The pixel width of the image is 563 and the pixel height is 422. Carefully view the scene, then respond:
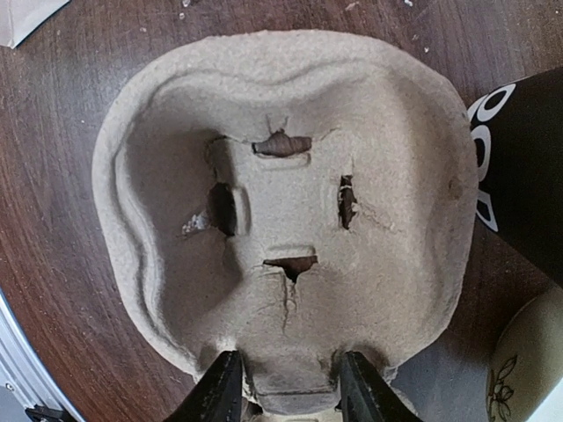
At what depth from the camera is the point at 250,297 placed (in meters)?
0.108

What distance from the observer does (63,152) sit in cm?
11.2

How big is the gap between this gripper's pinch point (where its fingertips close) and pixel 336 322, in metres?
0.023

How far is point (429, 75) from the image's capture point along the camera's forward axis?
0.062m

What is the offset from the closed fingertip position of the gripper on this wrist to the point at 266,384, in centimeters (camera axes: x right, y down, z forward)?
(-0.8, 0.4, -0.4)

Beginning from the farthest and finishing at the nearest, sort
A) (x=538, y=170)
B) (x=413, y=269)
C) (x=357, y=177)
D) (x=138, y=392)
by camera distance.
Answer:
1. (x=138, y=392)
2. (x=357, y=177)
3. (x=413, y=269)
4. (x=538, y=170)

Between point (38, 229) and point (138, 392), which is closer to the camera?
point (38, 229)

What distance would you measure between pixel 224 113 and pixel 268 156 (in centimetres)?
3.4

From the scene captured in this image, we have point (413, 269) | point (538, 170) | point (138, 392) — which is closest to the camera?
point (538, 170)

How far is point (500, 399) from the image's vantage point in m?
0.094

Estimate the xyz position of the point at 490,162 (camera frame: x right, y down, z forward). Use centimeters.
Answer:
(6.6, -1.5, 8.0)

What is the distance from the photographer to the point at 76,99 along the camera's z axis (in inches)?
4.17

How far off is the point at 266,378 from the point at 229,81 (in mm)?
89

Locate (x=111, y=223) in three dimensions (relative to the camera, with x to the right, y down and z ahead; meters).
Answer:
(-0.048, 0.004, 0.073)

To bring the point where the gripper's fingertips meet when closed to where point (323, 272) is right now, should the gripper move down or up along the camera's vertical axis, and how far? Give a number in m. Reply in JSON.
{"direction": "up", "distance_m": 0.029}

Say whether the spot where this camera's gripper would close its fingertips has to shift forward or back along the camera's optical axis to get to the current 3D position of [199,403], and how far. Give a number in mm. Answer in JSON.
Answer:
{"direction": "back", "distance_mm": 30}

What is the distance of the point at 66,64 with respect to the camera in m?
0.101

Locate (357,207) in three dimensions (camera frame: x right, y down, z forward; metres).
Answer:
(0.027, -0.001, 0.110)

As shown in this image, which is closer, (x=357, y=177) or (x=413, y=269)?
(x=413, y=269)

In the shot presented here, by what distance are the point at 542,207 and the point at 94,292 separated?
185mm

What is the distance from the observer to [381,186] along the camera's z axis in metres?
0.090

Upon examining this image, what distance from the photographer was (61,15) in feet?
0.311

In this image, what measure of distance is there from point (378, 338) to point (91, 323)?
0.488 feet

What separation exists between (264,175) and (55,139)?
10.3 centimetres

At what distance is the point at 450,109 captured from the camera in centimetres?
6.4

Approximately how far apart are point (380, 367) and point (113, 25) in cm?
17.0

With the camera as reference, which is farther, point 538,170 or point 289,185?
point 289,185
